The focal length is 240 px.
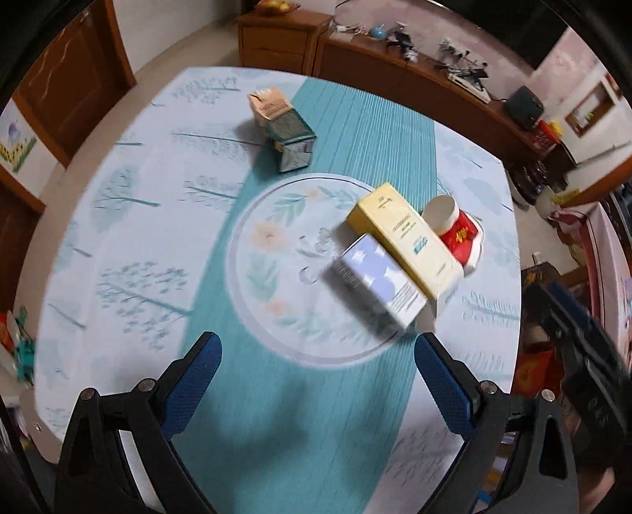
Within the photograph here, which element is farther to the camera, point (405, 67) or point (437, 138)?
point (405, 67)

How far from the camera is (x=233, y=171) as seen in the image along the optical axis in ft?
0.81

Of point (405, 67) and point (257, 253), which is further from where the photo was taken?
point (405, 67)

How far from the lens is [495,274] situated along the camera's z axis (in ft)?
0.86

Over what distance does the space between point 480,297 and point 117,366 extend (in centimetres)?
41.8

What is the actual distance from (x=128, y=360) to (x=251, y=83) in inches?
16.23

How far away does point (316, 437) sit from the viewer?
0.610 ft

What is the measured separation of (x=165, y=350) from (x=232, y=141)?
0.24m

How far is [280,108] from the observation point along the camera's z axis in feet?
0.72

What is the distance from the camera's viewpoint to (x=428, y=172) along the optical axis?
28.7cm

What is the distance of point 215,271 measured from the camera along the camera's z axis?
0.704 feet

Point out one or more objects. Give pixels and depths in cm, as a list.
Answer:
- torn teal carton (286, 129): 21.2 cm
- round floral mat (276, 245): 23.0 cm
- long yellow box (407, 241): 20.2 cm

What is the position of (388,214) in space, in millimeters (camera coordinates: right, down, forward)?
(65, -47, 206)

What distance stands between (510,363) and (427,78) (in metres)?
1.48

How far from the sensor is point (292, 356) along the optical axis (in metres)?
0.20

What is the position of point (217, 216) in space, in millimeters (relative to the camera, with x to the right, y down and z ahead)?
(-98, -51, 229)

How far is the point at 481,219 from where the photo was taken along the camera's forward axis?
282 mm

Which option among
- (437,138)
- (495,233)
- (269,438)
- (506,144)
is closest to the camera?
(269,438)
